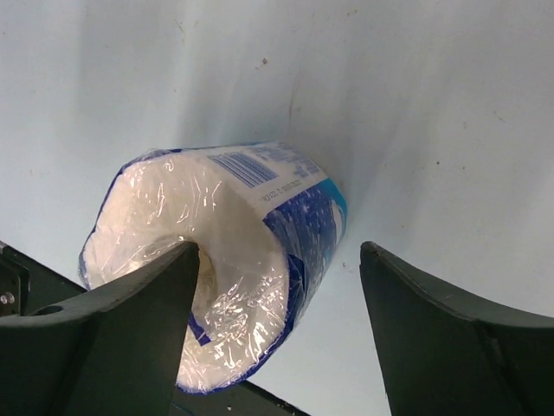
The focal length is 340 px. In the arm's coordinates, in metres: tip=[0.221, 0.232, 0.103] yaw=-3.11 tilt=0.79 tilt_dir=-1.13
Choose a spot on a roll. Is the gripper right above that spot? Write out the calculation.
Roll: at (262, 212)
Where the gripper would land: (278, 248)
Gap right in the picture ≈ 0.003 m
Gap up in the picture ≈ 0.020 m
Picture right, in the arm's axes = (cos(yaw), sin(yaw)) = (cos(-3.11), sin(-3.11)) = (-1.000, -0.032)
Picture up, in the arm's axes = (-sin(yaw), cos(yaw)) = (0.032, -1.000)
Move = gap right × picture right + gap up × picture up = 0.003 × (-1.000, -0.032) + 0.020 × (0.032, -1.000) = (-0.002, -0.020) m
Goal = tip + move = (0.221, 0.232) + (-0.002, -0.020) = (0.219, 0.212) m
Length of the move = √((-0.002)² + (-0.020)²) = 0.02010 m
Lined up (within 0.02 m)? 0.02010 ≥ 0.02, so no
